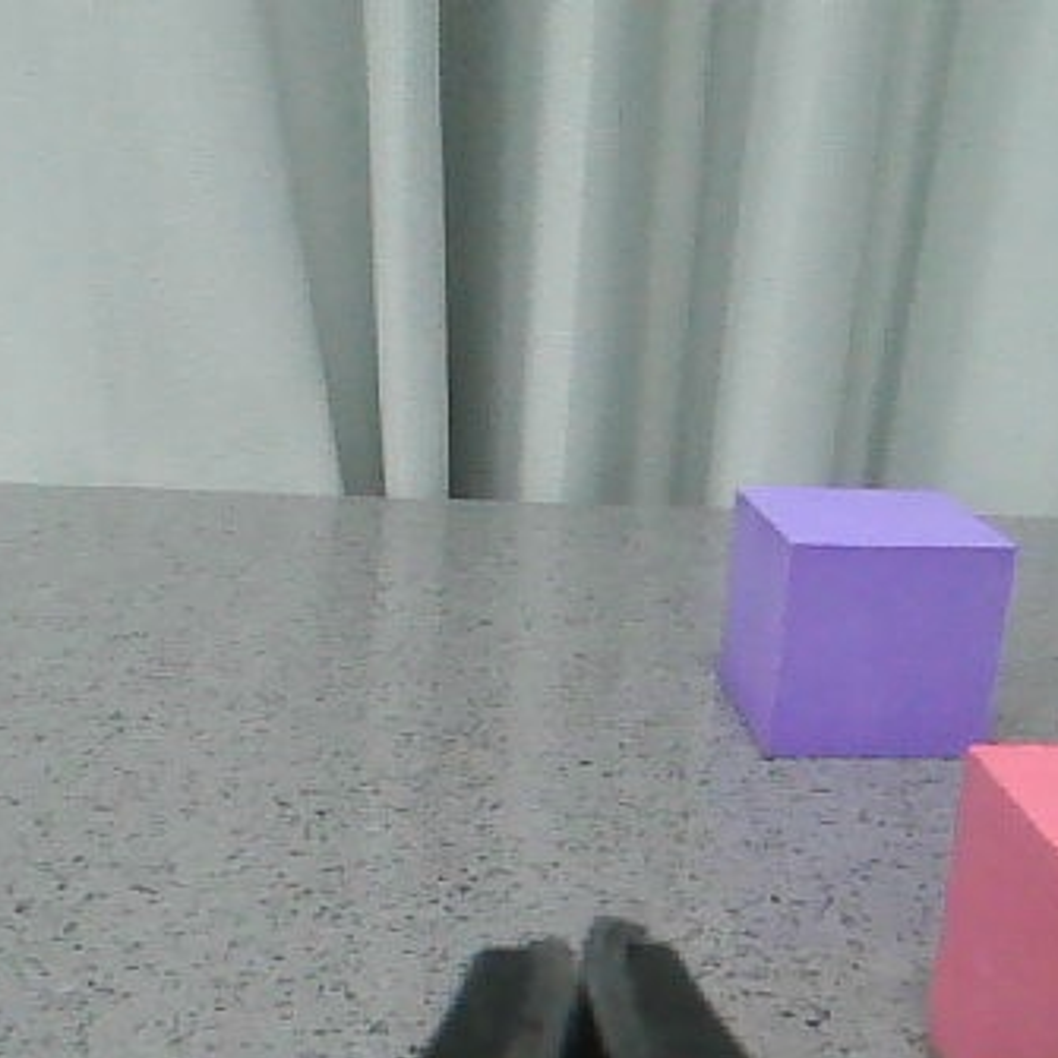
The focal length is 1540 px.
Operator: Is the left half of the image free of the purple cube seen at [866, 607]?
a. yes
b. no
Robot: a
Operator: If a printed copy of the photo were rotated by 180 degrees twice, where would the purple cube seen at [866, 607] be, right or left?
a. right
b. left
Robot: a
